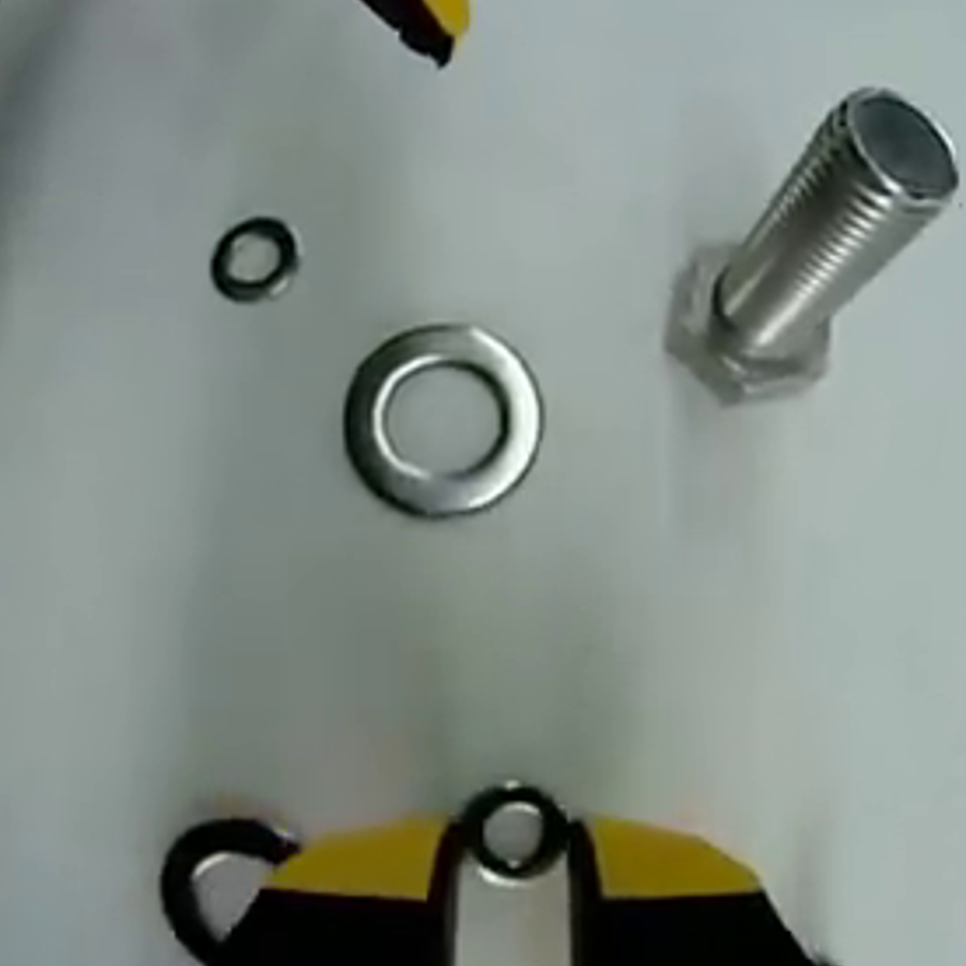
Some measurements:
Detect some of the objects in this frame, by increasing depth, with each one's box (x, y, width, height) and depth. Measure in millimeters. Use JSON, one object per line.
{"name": "silver metal bolt", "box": [668, 88, 291, 314], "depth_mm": 116}
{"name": "small black ring", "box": [158, 816, 143, 146], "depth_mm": 121}
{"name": "silver flat washer", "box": [343, 322, 199, 196], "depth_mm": 132}

